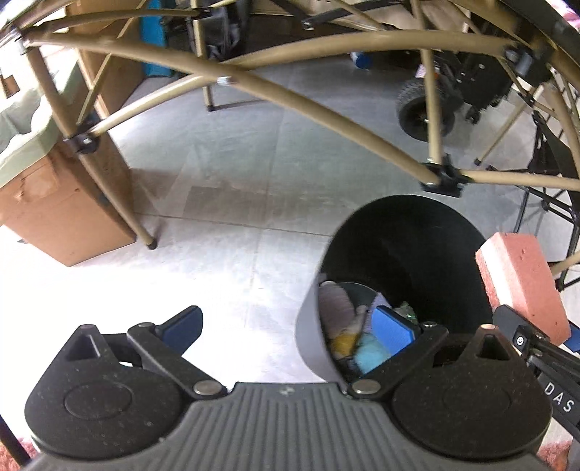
Query: How big is the depth gap between the surface at (x=298, y=381) and the black bin at (x=417, y=246), in m?
Result: About 0.088 metres.
Query: How big is the depth gap between the surface at (x=481, y=121) and the surface at (x=483, y=312), in m?
Result: About 0.547 metres.
Query: How big is the depth gap between the surface at (x=111, y=112) and the surface at (x=364, y=209), in m?
Result: About 0.398 metres.
Query: How big is the depth gap between the surface at (x=183, y=171) and the surface at (x=471, y=261), in m?
Result: About 0.316 metres.
Query: Any idea how far the surface at (x=111, y=112) is from the black bin at (x=417, y=246), in m?
Result: About 0.905 metres.
Query: What's the straight distance from the surface at (x=183, y=171) over to the surface at (x=364, y=209), in m?
Result: About 0.484 metres.
Query: Can you estimate how far the surface at (x=481, y=121) is from the surface at (x=471, y=261), in m?
Result: About 0.909 metres.
